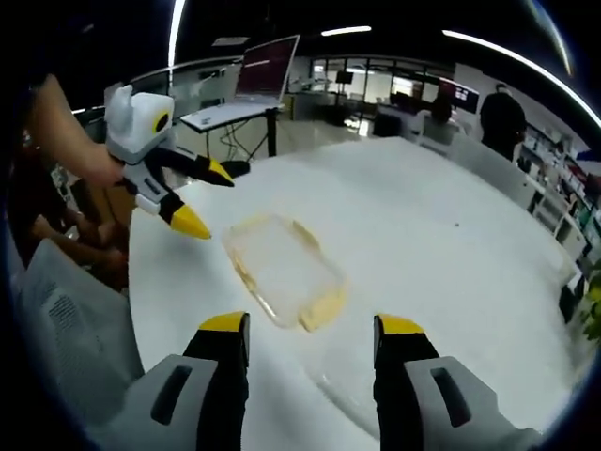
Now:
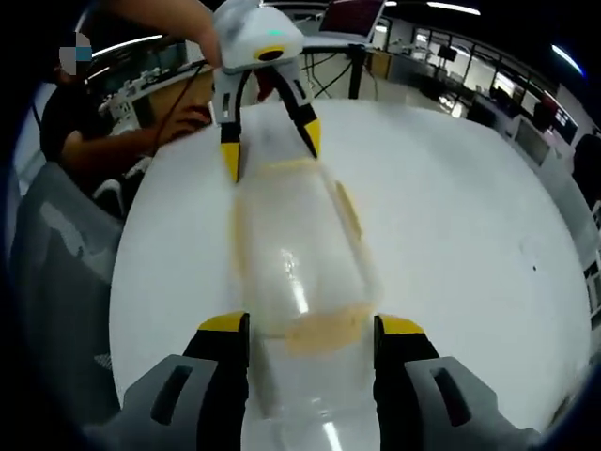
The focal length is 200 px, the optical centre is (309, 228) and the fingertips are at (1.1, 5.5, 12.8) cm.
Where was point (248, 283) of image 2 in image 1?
[259, 300]
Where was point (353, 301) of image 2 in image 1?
[332, 287]
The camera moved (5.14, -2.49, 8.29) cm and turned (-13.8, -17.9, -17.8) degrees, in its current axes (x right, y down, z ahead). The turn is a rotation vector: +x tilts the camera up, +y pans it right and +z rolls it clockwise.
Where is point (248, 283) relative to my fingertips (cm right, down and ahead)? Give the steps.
Match in image 1: (259, 300)
Lens distortion: small
With the camera's turn undone = (259, 300) rotated by (13.8, 17.9, 17.8) degrees = (312, 240)
Parallax in x = 312 - 248 = 64 px
Pixels from centre = 312 - 309 = 3 px
Depth = (focal length * move right - pixels from centre * move ahead) / parallax = (200 * 5.14 - 3 * 8.29) / 64 = (1028 - 24.87) / 64 = 1003.13 / 64 = 15.7 cm
Right of the camera ≈ -5.1 cm
Down from the camera ≈ 4.6 cm
From the fingertips = (right, down, depth) - fingertips = (-5.1, 4.6, 15.7) - (1.1, 5.5, 12.8) = (-6.2, -0.9, 2.9) cm
Would closing now pinch that exact spot? no
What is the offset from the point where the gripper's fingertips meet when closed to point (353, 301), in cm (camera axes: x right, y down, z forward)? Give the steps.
Match in image 1: (332, 287)
Lens distortion: small
With the camera's turn undone = (332, 287) rotated by (13.8, 17.9, 17.8) degrees = (383, 254)
Parallax in y = 254 - 301 = -47 px
Pixels from centre = 254 - 228 = 26 px
Depth = (focal length * move down - pixels from centre * move ahead) / parallax = (200 * (-2.49) - 26 * 8.29) / (-47) = (-498 - 215.54) / (-47) = -713.54 / (-47) = 15.2 cm
Right of the camera ≈ 3.6 cm
Down from the camera ≈ 5.9 cm
From the fingertips = (right, down, depth) - fingertips = (3.6, 5.9, 15.2) - (1.1, 5.5, 12.8) = (2.5, 0.4, 2.4) cm
Would closing now pinch that exact spot? no
